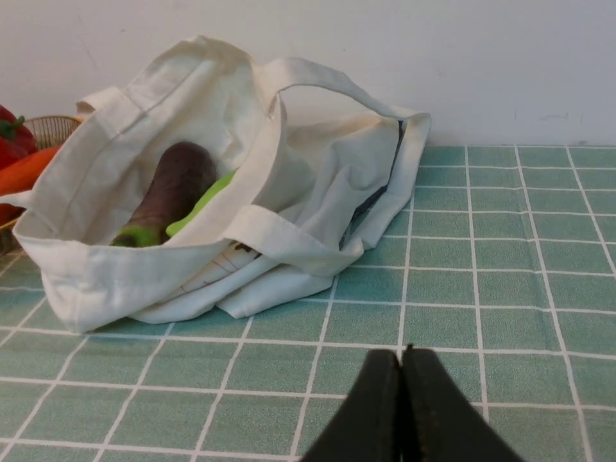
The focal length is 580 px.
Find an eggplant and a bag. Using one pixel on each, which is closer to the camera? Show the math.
Eggplant: at (174, 183), depth: about 42.4 cm
Bag: at (119, 275), depth: about 33.8 cm
Comparison: 33.8 < 42.4
Closer: bag
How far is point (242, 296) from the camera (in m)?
0.369
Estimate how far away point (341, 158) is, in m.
0.439
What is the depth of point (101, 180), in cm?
43.0
